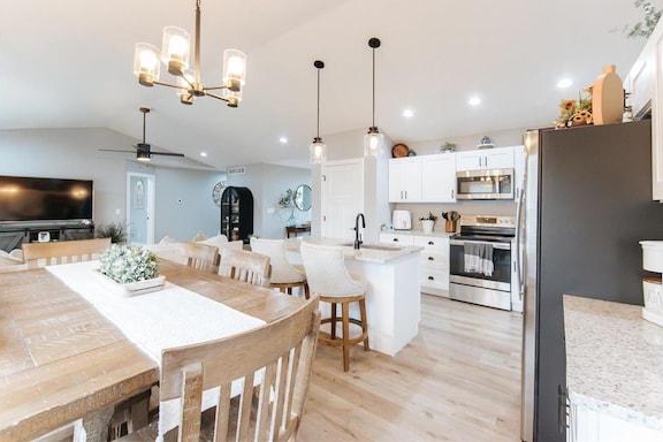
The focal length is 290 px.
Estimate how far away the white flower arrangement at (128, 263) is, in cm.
156.6
